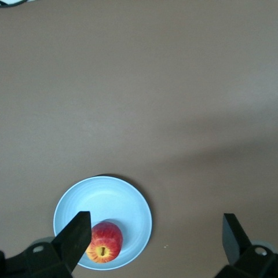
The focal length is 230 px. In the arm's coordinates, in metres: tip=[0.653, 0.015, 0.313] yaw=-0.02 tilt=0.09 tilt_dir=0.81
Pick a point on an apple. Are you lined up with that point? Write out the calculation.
Apple: at (104, 242)
Where the gripper would land: (157, 167)
Error right in the image ≈ -0.103 m
Error up in the image ≈ -0.132 m
Image right, in the arm's axes = (cos(yaw), sin(yaw)) = (cos(-0.02), sin(-0.02)) = (1.000, -0.020)
Image up, in the arm's axes = (-sin(yaw), cos(yaw)) = (0.020, 1.000)
Move = error right × image right + error up × image up = -0.103 × (1.000, -0.020) + (-0.132) × (0.020, 1.000) = (-0.106, -0.130) m
New position = tip + move = (0.653, 0.015) + (-0.106, -0.130) = (0.547, -0.115) m
Length of the move = √((-0.106)² + (-0.130)²) = 0.168 m
Lined up (within 0.02 m)? 0.168 ≥ 0.02, so no
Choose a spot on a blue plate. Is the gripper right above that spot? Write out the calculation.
Blue plate: at (109, 200)
Where the gripper would land: (157, 167)
Error right in the image ≈ -0.106 m
Error up in the image ≈ -0.066 m
Image right, in the arm's axes = (cos(yaw), sin(yaw)) = (cos(-0.02), sin(-0.02)) = (1.000, -0.020)
Image up, in the arm's axes = (-sin(yaw), cos(yaw)) = (0.020, 1.000)
Move = error right × image right + error up × image up = -0.106 × (1.000, -0.020) + (-0.066) × (0.020, 1.000) = (-0.107, -0.064) m
New position = tip + move = (0.653, 0.015) + (-0.107, -0.064) = (0.546, -0.049) m
Length of the move = √((-0.107)² + (-0.064)²) = 0.125 m
Lined up (within 0.02 m)? 0.125 ≥ 0.02, so no
